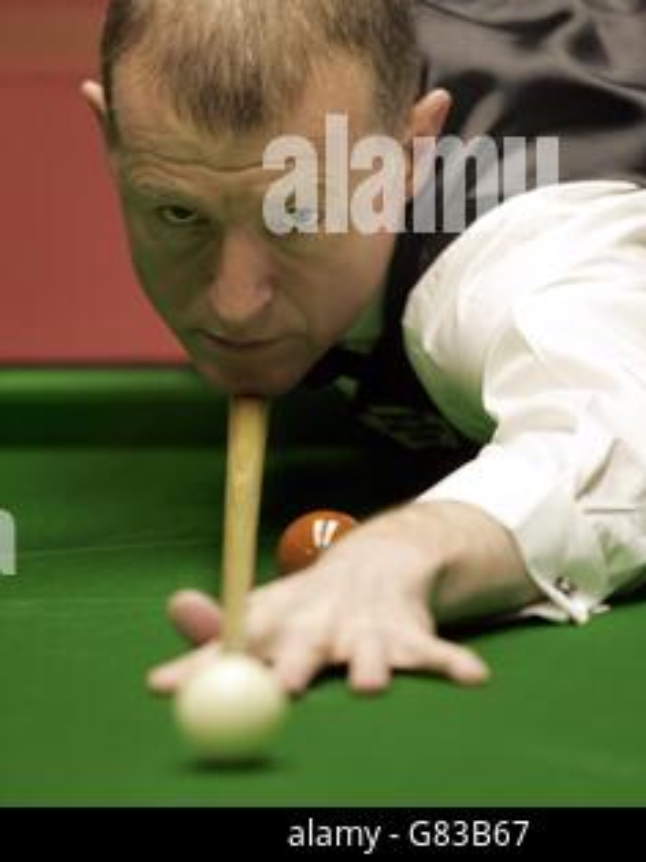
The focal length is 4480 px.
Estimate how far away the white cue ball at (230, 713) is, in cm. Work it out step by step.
Edges: (172, 705), (287, 705)
Actual size ≈ 8.8 cm
Size in pixels = 287 - 172 = 115 px
Depth = focal length · actual size / size in pixels = 4480 · 8.8 / 115 = 342.8 cm
